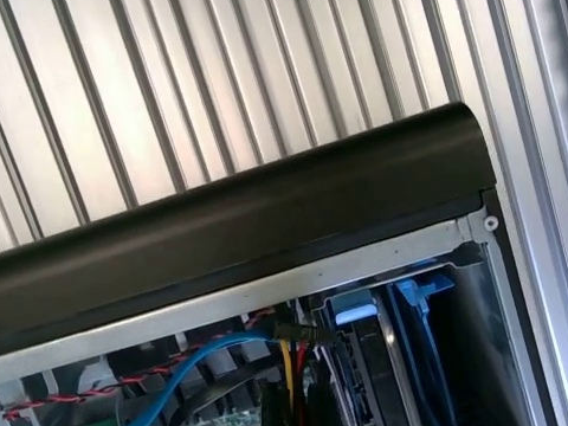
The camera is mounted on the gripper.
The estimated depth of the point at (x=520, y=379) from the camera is 17.7 cm.
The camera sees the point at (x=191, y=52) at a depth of 32.5 cm.
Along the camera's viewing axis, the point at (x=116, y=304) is 16.9 cm out.
